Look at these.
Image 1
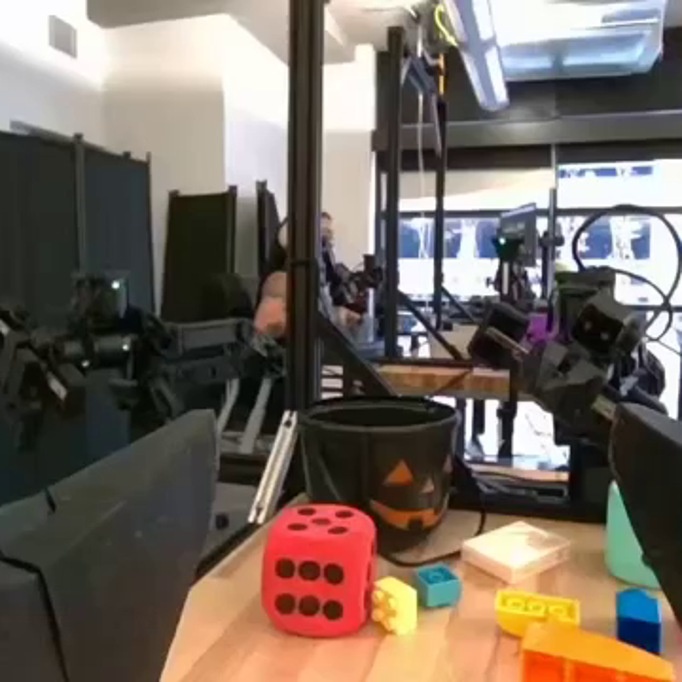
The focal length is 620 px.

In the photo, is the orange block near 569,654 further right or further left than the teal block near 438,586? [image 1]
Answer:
Right.
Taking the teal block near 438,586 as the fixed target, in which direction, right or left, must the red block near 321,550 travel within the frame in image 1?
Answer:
Right.
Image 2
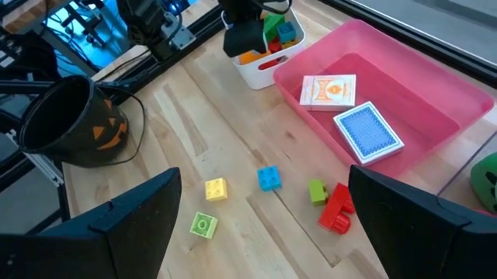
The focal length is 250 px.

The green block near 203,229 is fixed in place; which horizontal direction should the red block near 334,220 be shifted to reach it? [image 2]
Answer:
Left.
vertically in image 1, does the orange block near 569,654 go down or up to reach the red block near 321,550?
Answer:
Up.
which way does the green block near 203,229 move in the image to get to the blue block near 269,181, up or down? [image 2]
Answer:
Up.
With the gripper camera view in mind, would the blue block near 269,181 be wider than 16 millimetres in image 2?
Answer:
Yes.
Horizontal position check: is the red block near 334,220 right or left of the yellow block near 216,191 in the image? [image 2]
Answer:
Right.
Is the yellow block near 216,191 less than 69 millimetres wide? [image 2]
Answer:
Yes.
